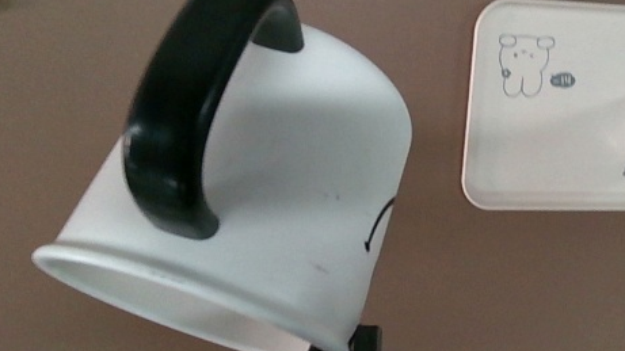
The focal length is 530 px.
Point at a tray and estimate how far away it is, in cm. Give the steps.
Position in the image: (561, 71)
Opposite edges: (599, 208), (612, 5)
Apparent size = sqrt((612 - 599)^2 + (208 - 5)^2) = 203 px
True size ≈ 21.8 cm
Distance from the camera = focal length * true size / apparent size = 530 * 21.8 / 203 = 56.9 cm
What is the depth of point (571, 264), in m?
0.605
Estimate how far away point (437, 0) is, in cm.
51.4
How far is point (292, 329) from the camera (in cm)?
14.0
